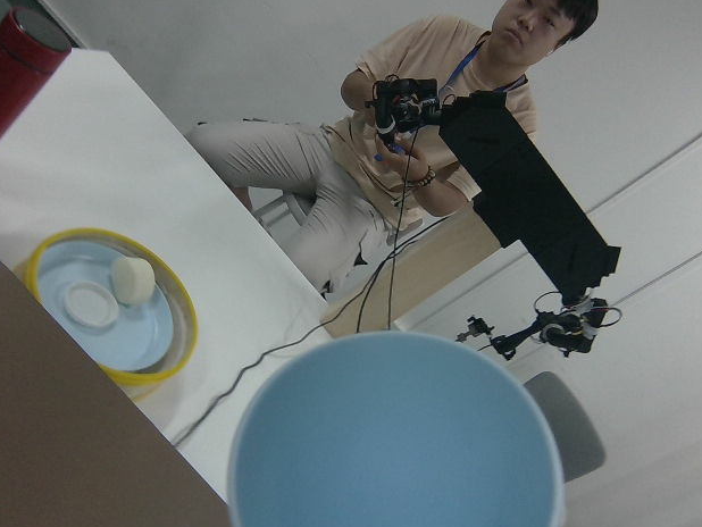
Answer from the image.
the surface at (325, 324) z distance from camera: 1.13 m
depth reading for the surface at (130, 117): 1.02 m
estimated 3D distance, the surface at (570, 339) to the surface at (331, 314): 0.50 m
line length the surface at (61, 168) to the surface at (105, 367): 0.38 m
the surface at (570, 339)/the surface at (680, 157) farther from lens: The surface at (680, 157)
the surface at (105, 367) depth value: 0.55 m
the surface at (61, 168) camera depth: 0.78 m
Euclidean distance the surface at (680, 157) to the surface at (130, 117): 2.00 m
